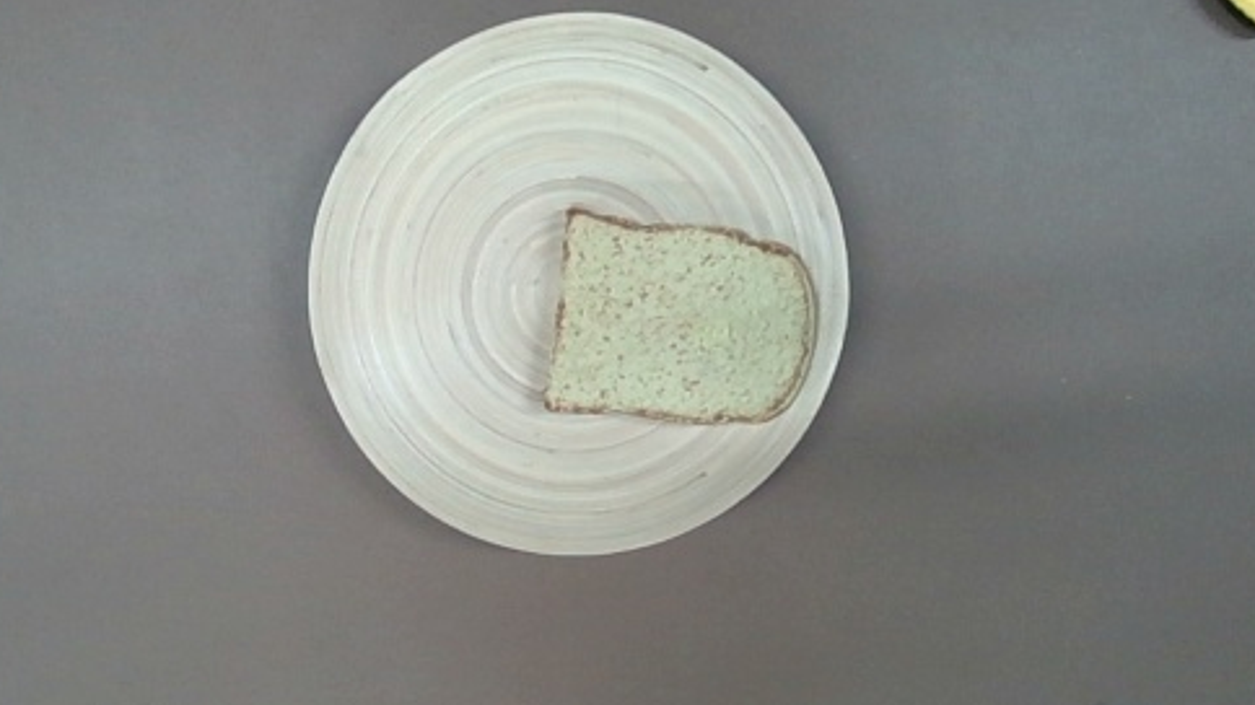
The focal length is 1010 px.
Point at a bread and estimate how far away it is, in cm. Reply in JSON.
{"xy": [688, 325], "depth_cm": 56.8}
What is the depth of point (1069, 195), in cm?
58.5
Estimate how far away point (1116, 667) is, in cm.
62.7
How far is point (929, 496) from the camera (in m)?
0.616
